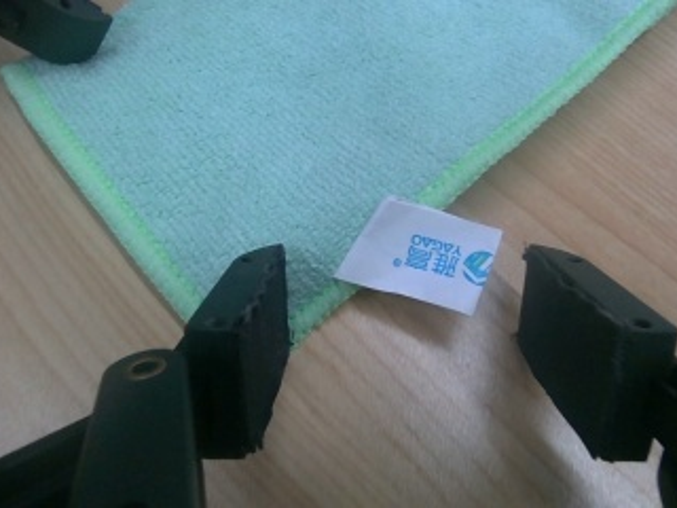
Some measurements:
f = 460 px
Prompt: How far are the spot at x=193, y=134 and the spot at x=405, y=386 from each other in m? Use a full sentence.
Response: A string stretched from the spot at x=193, y=134 to the spot at x=405, y=386 would measure 0.08 m.

Prompt: What's the depth of the spot at x=193, y=134 in this frame in m? Use a full sentence.
Response: The spot at x=193, y=134 appears at a camera distance of 0.12 m.

Prompt: Depth-wise, the spot at x=671, y=178 or the spot at x=257, y=462: which comes first? Use a full sentence.
Response: Of the spot at x=671, y=178 and the spot at x=257, y=462, nearest the camera position is the spot at x=257, y=462.

Prompt: How far is the spot at x=257, y=462 to the spot at x=240, y=214 in m? Use a full sentence.
Response: Taking depth into account, the spot at x=257, y=462 and the spot at x=240, y=214 are 0.05 m apart.

Prompt: Please report the distance between the lens and the spot at x=350, y=297. I need it in m. Use a full sentence.
Response: Looking through the camera, the spot at x=350, y=297 is about 0.11 m away.

